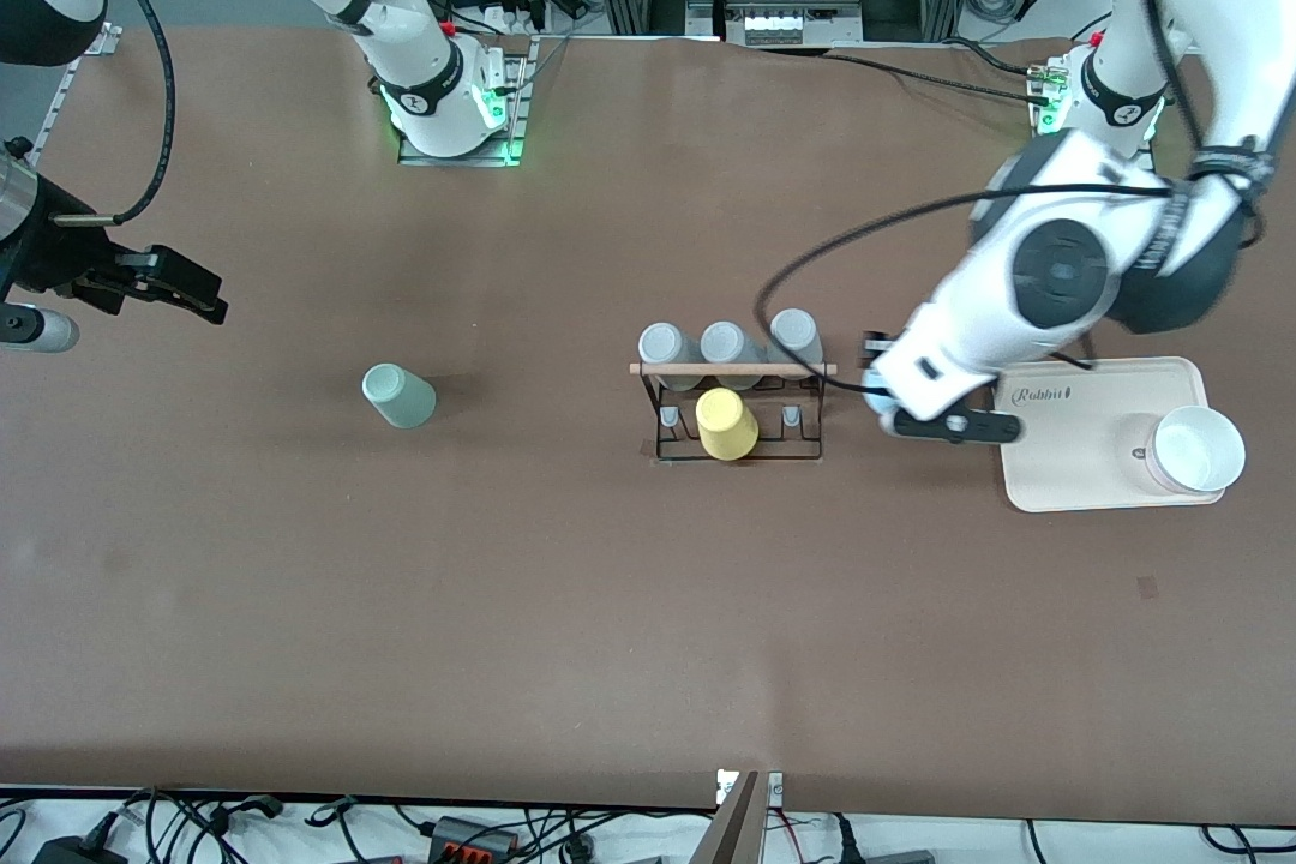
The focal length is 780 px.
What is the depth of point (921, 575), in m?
1.054
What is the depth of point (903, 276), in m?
1.202
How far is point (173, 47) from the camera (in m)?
1.337
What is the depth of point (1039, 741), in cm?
98.4
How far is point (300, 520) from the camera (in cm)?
107.8
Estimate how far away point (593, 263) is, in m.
1.212
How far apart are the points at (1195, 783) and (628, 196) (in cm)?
114.3
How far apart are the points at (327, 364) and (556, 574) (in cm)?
47.8
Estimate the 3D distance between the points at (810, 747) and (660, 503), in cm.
37.4
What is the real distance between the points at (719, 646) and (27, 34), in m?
0.852
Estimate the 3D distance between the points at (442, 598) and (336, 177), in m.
0.718
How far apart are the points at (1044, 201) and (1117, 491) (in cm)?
68.0
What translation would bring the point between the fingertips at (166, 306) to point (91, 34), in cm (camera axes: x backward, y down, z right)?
21.7, -12.9, 12.2
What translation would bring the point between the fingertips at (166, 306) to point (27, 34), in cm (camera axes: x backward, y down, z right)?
25.3, -11.1, 11.6
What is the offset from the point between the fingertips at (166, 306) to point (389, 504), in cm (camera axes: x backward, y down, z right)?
-39.6, 21.1, 0.6
